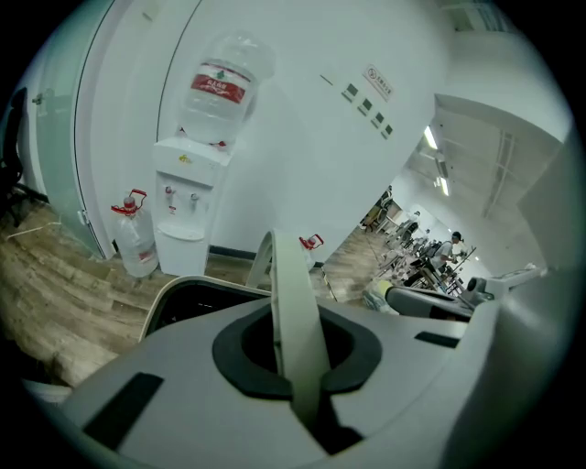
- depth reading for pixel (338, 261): 6.2 feet
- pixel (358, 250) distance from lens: 8.3 feet
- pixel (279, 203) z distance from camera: 2.9 feet
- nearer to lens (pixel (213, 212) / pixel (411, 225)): pixel (213, 212)
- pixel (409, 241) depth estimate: 11.6 feet
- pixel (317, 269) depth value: 5.0 feet
